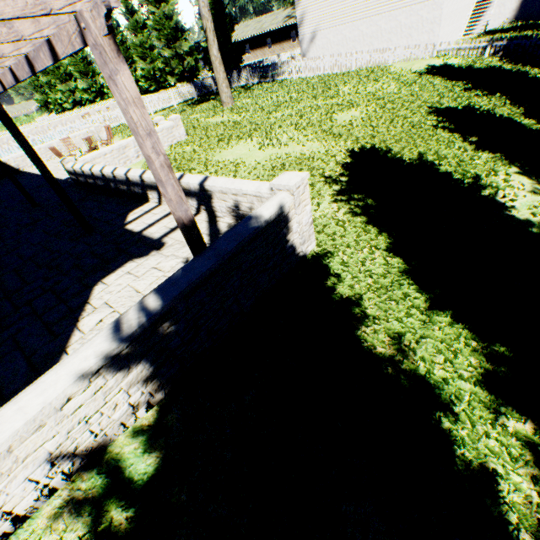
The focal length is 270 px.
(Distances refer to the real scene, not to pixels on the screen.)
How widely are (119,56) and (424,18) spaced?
2297 cm

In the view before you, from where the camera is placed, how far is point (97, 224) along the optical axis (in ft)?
23.0

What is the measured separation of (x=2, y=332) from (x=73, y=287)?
114 cm

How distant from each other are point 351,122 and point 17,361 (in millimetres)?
11600

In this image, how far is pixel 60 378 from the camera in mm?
2283

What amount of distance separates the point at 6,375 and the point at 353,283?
515cm

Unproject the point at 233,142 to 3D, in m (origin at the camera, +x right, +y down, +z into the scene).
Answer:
(-1.50, -5.23, 11.05)

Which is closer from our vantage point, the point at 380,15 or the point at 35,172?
the point at 35,172

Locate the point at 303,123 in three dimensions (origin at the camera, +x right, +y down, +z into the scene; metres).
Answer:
(1.40, -6.15, 11.35)

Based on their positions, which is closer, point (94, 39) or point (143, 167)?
point (94, 39)

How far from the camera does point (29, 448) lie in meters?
2.18

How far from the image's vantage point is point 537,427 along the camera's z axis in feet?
9.41

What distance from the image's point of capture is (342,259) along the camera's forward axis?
500 centimetres

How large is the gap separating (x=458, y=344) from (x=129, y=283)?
16.6 ft

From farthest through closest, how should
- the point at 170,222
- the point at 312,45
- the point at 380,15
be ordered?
1. the point at 312,45
2. the point at 380,15
3. the point at 170,222

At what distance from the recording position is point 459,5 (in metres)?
18.6

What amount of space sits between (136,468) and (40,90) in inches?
3236

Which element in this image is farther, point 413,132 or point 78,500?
point 413,132

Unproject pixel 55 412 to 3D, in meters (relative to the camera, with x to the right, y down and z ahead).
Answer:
(-1.80, 1.19, 2.26)

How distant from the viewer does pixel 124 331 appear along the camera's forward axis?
8.47ft

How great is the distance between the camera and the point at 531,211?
19.1ft

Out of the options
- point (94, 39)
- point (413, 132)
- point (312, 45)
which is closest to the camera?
point (94, 39)

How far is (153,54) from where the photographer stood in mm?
32406
